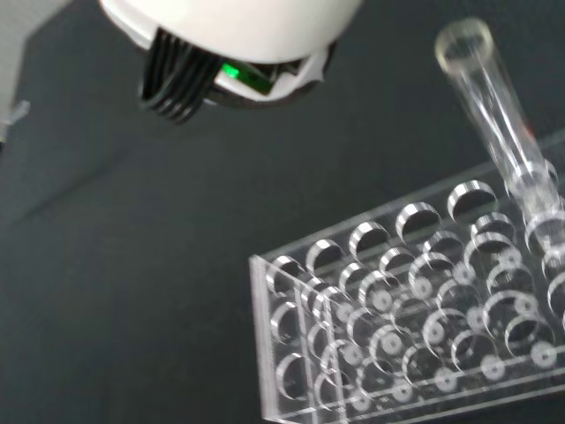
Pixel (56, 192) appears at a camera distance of 0.567 meters.
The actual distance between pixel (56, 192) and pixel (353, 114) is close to 0.344 meters.
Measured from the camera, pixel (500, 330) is 0.274 meters away.
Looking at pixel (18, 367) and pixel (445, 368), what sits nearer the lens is pixel (445, 368).
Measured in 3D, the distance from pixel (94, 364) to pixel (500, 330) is 0.310 meters.
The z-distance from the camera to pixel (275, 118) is 0.429 meters.
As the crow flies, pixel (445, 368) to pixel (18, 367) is 0.382 meters.
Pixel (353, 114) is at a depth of 0.386 meters.
